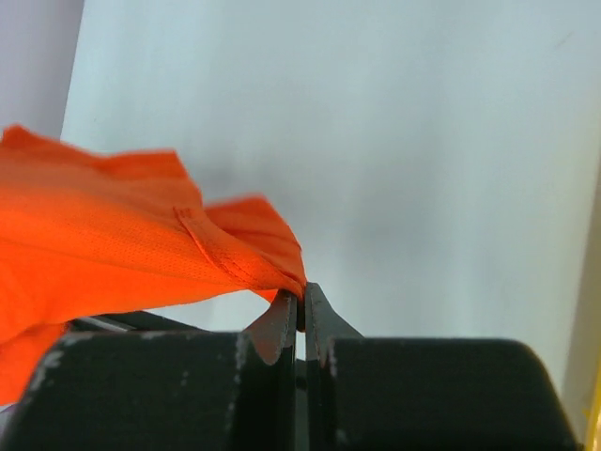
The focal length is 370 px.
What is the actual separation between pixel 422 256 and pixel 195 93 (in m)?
0.434

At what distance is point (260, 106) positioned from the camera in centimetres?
52.5

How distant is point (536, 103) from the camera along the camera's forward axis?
1.232 ft

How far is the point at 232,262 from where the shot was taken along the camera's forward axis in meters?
0.151

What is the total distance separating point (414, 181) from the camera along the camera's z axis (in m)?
0.427

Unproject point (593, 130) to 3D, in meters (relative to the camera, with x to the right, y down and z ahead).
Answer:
(0.290, -0.104, 0.354)

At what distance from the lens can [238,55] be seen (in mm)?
547

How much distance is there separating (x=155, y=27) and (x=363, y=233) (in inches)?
20.84

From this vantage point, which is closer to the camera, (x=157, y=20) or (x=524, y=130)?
(x=524, y=130)

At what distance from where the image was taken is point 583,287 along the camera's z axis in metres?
0.353

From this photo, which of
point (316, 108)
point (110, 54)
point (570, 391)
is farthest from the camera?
point (110, 54)

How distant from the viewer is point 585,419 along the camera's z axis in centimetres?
33.4

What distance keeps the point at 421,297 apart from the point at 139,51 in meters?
0.638

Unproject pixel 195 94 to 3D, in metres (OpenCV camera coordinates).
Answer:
(-0.174, -0.225, 0.582)

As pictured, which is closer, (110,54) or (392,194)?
(392,194)

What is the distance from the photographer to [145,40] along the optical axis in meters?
0.643

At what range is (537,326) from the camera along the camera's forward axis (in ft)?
1.212

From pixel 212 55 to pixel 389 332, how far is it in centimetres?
49.1

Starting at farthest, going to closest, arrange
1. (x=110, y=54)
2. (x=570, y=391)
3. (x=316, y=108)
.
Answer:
(x=110, y=54), (x=316, y=108), (x=570, y=391)

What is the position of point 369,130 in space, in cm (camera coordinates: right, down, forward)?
(8.3, -12.9, 45.3)

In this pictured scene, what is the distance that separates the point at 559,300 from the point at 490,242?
3.35 inches

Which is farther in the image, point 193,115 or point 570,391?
point 193,115

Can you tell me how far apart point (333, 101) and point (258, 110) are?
118 millimetres
